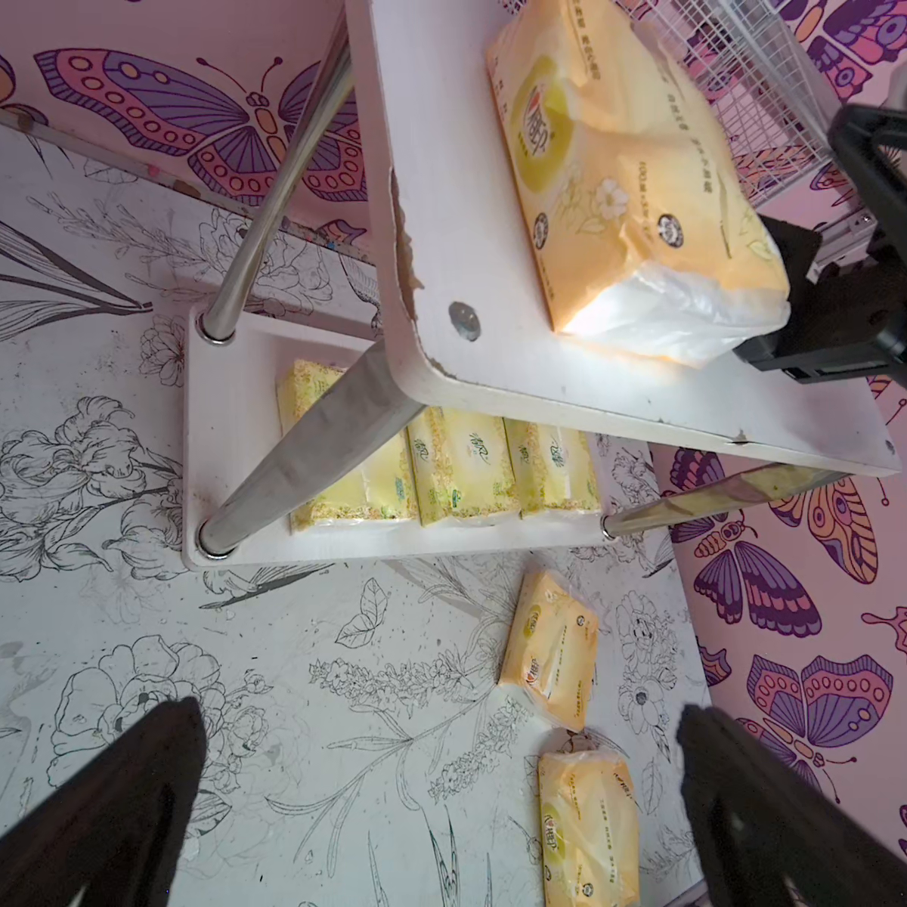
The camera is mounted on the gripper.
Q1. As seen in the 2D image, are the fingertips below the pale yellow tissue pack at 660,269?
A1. yes

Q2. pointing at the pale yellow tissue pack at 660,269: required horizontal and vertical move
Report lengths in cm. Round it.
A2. right: 7, up: 6

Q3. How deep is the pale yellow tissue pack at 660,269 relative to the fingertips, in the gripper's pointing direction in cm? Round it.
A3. 10

